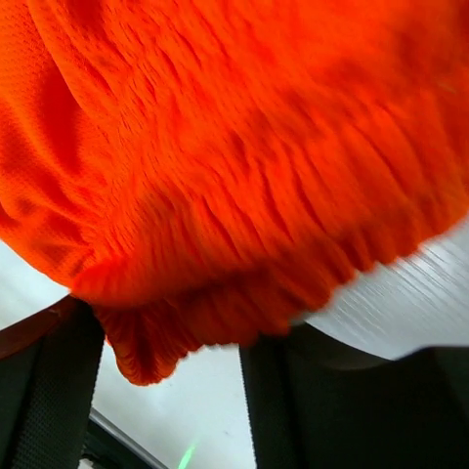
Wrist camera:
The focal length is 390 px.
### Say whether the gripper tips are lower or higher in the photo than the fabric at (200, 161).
In the photo, the gripper tips appear lower than the fabric at (200, 161).

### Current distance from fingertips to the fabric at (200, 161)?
That's about 0.07 meters.

